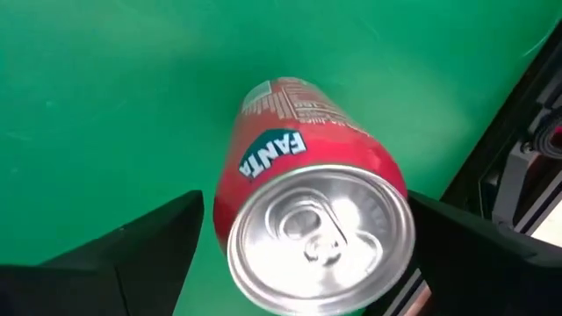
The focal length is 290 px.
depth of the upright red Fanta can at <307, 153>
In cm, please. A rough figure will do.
8 cm
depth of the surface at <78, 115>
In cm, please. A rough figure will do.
19 cm
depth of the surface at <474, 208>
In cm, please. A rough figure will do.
20 cm
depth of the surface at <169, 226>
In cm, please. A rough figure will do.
8 cm
